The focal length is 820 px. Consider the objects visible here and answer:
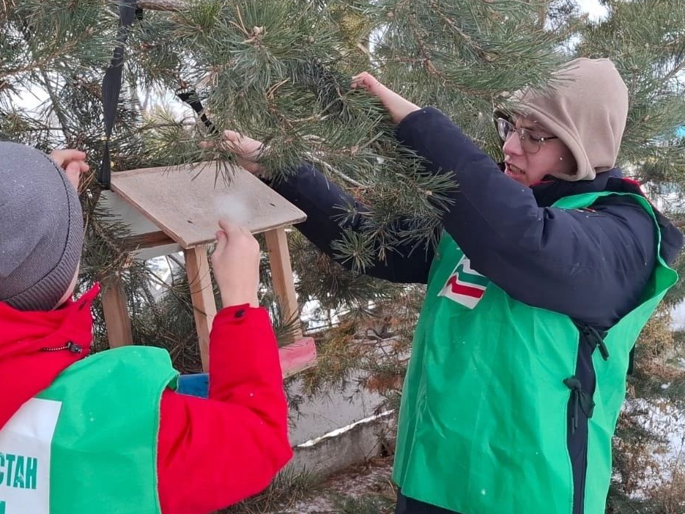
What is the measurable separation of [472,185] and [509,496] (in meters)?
0.59

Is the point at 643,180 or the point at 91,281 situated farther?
the point at 643,180

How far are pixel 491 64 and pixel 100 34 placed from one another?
568 mm

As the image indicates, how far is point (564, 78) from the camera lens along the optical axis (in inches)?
53.3

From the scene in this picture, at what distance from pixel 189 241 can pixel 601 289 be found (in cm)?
73

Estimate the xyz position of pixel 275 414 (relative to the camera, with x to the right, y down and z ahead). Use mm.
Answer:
(-87, 202, 1050)

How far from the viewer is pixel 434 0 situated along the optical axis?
1.12 m

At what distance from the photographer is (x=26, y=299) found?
989mm

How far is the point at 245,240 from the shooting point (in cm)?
125

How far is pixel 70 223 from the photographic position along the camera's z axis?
1007 mm

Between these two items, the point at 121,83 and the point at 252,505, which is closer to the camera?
the point at 121,83

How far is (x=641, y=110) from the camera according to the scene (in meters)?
2.22

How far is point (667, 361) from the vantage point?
3.61m

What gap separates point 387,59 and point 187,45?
383mm

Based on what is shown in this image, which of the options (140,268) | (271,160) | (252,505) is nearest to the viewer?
(271,160)

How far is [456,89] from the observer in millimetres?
1253

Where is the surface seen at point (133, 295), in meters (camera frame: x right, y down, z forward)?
(-0.44, 0.08, 1.69)

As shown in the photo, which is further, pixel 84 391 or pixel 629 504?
pixel 629 504

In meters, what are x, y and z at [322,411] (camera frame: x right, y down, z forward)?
(-0.13, 0.99, 5.25)

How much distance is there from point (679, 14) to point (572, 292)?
143 cm

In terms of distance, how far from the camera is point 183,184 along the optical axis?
1.35 metres

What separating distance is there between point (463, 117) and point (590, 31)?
1456 millimetres

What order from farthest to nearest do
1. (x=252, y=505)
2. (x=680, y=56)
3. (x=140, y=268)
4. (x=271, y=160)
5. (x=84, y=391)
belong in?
(x=252, y=505) > (x=680, y=56) > (x=140, y=268) > (x=271, y=160) > (x=84, y=391)
